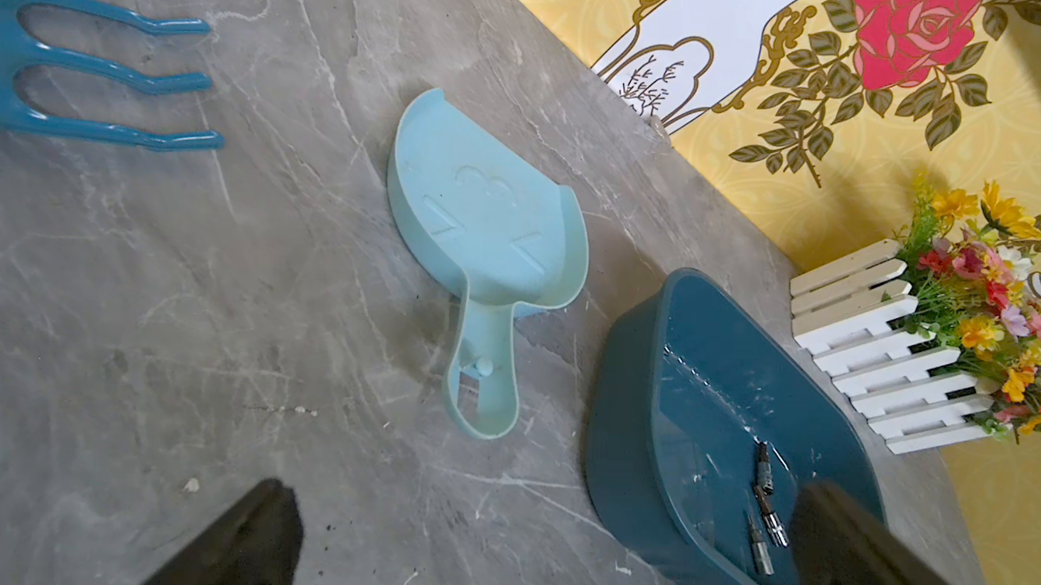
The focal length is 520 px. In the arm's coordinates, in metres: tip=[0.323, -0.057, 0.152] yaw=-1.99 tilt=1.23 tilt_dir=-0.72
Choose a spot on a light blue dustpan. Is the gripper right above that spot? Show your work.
Light blue dustpan: at (489, 220)
Spot straight below the gripper: (270, 572)
Gap right in the image ~ 0.082 m
Gap up in the image ~ 0.183 m
Image right, in the arm's axes = (cos(yaw), sin(yaw)) = (cos(-1.99), sin(-1.99)) = (-0.407, -0.913)
Image up, in the arm's axes = (-sin(yaw), cos(yaw)) = (0.913, -0.407)
Move = gap right * image right + gap up * image up = 0.082 * (-0.407, -0.913) + 0.183 * (0.913, -0.407) = (0.134, -0.149) m
Target = tip + move = (0.323, -0.057) + (0.134, -0.149) = (0.457, -0.206) m
Distance to move = sqrt(0.134**2 + (-0.149)**2) = 0.200 m
Lined up (within 0.02 m)? 0.200 >= 0.02, so no
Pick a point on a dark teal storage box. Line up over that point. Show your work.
Dark teal storage box: at (702, 389)
Spot straight below the gripper: (270, 572)
Gap right in the image ~ 0.288 m
Gap up in the image ~ 0.126 m
Image right, in the arm's axes = (cos(yaw), sin(yaw)) = (cos(-1.99), sin(-1.99)) = (-0.407, -0.913)
Image up, in the arm's axes = (-sin(yaw), cos(yaw)) = (0.913, -0.407)
Move = gap right * image right + gap up * image up = 0.288 * (-0.407, -0.913) + 0.126 * (0.913, -0.407) = (-0.002, -0.314) m
Target = tip + move = (0.323, -0.057) + (-0.002, -0.314) = (0.321, -0.371) m
Distance to move = sqrt((-0.002)**2 + (-0.314)**2) = 0.314 m
Lined up before the move (within 0.02 m)? 0.314 >= 0.02, so no
